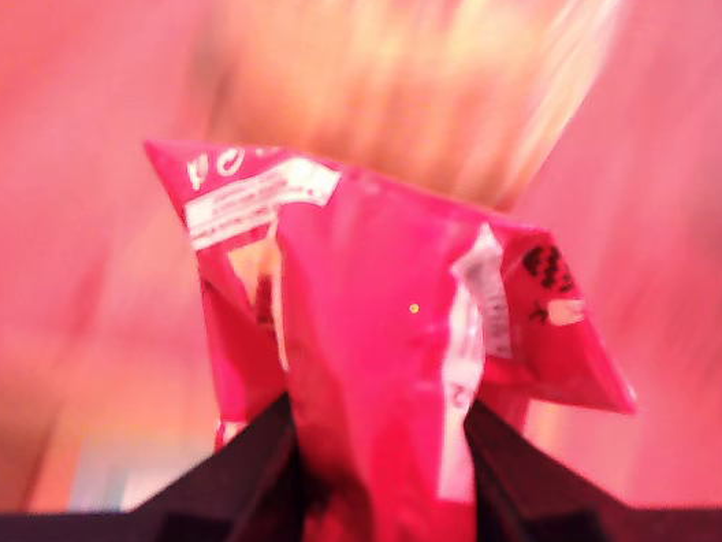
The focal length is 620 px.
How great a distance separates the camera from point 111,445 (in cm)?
26.7

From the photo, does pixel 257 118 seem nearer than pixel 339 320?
No

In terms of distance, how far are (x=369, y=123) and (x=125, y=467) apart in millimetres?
189

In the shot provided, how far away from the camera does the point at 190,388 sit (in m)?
0.282

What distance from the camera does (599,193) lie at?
353mm

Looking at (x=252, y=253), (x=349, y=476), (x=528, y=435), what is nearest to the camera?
(x=349, y=476)

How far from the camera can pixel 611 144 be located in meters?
0.370

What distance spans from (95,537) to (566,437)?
26.7 centimetres

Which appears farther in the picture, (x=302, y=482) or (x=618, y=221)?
(x=618, y=221)

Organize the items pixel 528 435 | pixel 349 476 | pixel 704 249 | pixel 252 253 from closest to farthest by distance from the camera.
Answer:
pixel 349 476
pixel 252 253
pixel 528 435
pixel 704 249

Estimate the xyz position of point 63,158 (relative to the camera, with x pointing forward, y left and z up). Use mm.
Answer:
(331, 160, 61)

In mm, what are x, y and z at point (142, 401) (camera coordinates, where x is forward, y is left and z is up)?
(278, 98, -58)

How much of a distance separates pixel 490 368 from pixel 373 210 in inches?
1.61

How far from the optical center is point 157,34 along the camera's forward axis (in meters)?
0.375

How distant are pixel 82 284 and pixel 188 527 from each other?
0.869ft

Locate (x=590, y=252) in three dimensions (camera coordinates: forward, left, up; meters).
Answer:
(0.335, -0.123, 0.010)

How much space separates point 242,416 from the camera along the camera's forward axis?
0.366 ft

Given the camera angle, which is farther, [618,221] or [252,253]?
[618,221]

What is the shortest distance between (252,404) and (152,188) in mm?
245

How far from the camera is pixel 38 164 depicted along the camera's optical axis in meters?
0.328

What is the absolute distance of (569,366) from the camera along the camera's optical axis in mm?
118

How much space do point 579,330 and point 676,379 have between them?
22.8cm

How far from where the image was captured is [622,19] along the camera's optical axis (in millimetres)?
417
